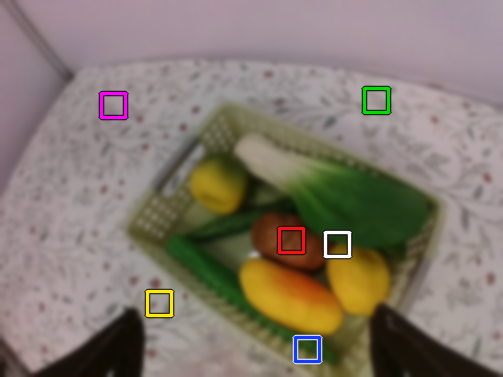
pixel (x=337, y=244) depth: 11 inches
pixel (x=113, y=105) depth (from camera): 20 inches
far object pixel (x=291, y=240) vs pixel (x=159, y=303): pixel (x=159, y=303)
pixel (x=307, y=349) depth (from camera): 10 inches
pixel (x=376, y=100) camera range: 15 inches
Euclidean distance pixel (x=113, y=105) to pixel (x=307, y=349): 22 inches
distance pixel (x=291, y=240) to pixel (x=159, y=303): 8 inches
